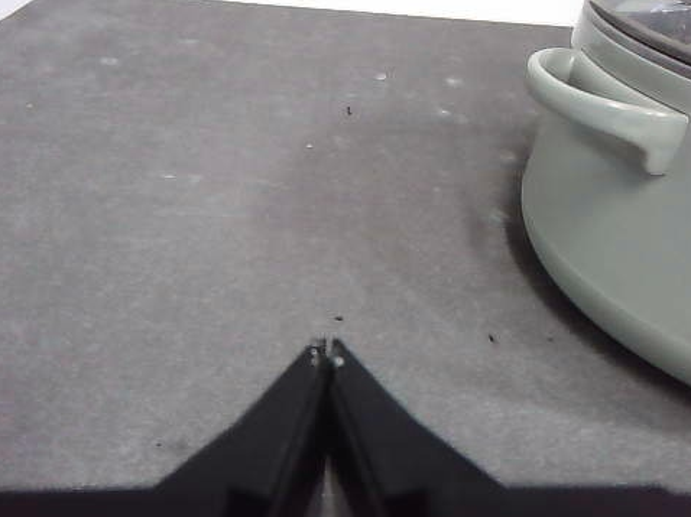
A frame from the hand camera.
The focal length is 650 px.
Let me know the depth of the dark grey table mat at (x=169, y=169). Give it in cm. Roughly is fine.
42 centimetres.

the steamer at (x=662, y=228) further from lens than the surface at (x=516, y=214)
No.

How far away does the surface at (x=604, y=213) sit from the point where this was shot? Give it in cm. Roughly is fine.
28 centimetres.

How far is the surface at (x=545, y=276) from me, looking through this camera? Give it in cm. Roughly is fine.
36 centimetres.

